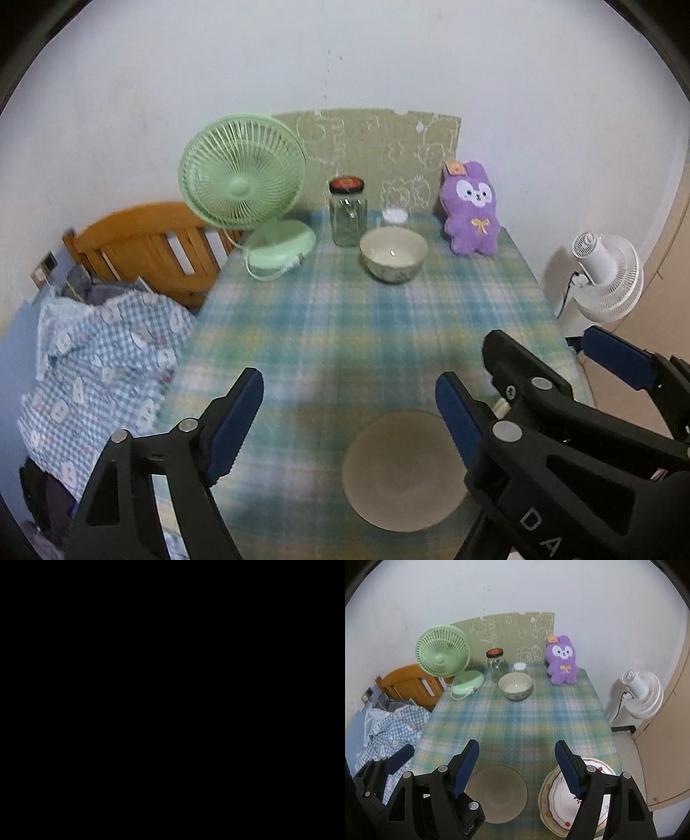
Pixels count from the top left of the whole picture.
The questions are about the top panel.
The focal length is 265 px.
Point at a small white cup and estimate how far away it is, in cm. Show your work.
Position in the image: (394, 215)
Endpoints: (382, 215), (409, 217)
Size in the image = sqrt((409 - 382)**2 + (217 - 215)**2) = 27 px
Real size ~ 5.6 cm
Distance from the camera = focal length * real size / size in the image = 265 * 5.6 / 27 = 55.0 cm
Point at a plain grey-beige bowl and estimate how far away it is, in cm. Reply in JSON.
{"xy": [403, 472], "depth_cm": 22.9}
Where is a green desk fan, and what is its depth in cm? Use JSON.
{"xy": [244, 194], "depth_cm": 36.6}
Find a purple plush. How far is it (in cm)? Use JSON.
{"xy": [472, 209], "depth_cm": 49.8}
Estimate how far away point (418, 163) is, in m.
0.548
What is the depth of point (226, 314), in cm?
45.6
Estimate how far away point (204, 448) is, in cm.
6.3
